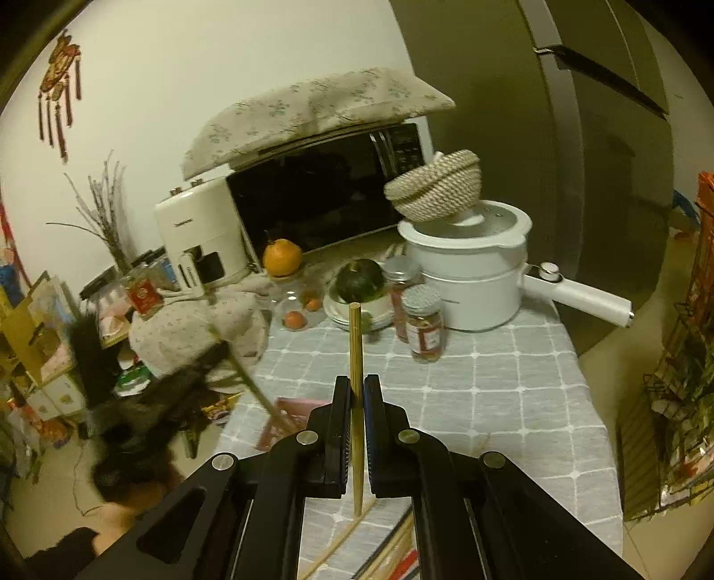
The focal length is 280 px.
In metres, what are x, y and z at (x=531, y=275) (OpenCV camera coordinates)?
(0.276, -0.061, 0.376)

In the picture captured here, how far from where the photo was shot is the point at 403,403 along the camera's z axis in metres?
0.388

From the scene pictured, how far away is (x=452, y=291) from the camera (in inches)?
16.24

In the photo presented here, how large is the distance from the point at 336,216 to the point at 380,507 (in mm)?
557

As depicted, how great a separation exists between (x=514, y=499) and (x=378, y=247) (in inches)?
26.63

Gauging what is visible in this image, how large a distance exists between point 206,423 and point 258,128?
3.024 ft

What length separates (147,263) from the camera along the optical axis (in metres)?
0.667

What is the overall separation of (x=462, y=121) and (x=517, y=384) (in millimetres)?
687

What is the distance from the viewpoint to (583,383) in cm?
30.0

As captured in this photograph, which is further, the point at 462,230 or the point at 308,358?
the point at 308,358

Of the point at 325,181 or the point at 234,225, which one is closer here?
the point at 325,181

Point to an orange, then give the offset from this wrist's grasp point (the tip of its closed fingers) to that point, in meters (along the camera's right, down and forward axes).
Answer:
[282, 256], offset (-0.147, -0.147, 0.376)

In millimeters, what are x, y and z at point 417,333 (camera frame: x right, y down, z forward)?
(86, 29, 401)

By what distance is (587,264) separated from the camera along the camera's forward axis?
0.426 meters

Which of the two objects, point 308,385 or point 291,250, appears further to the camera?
point 291,250

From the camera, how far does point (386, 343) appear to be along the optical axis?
49.7 centimetres

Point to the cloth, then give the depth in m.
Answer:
(491, 379), 0.373 m

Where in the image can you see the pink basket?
[286,415]

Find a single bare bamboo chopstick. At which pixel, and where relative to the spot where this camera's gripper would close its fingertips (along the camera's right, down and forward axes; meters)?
(356, 339), offset (-0.002, -0.025, -0.003)

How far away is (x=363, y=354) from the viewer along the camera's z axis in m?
0.487

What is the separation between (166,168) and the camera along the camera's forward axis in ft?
2.156
